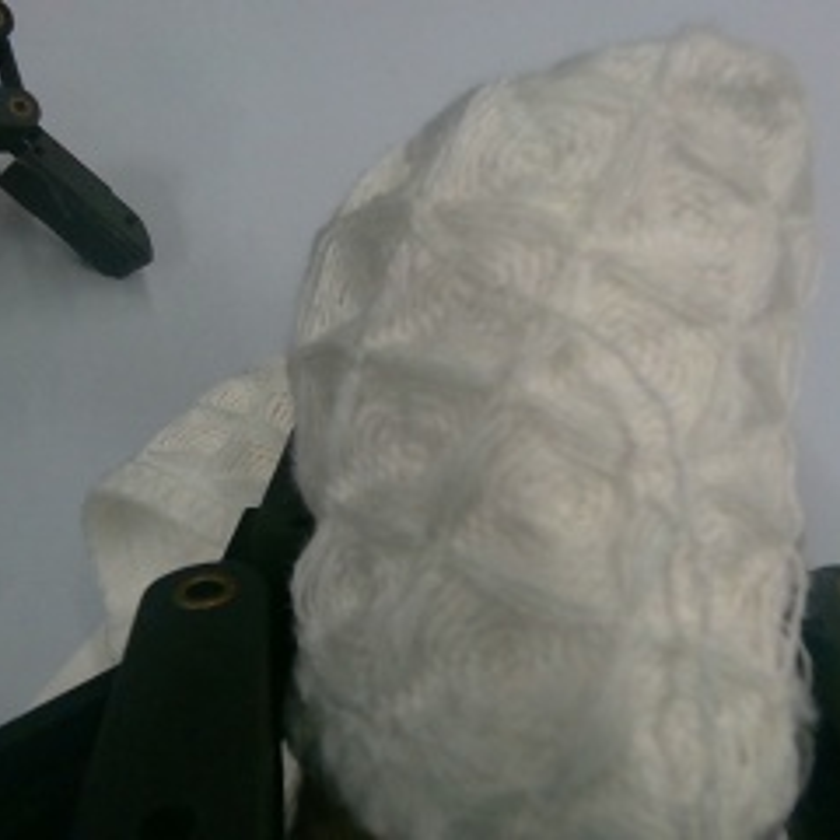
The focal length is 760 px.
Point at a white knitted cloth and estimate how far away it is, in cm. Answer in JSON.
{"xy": [558, 509], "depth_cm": 6.2}
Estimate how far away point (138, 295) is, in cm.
21.9
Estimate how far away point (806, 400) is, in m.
0.22
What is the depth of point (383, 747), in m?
0.06
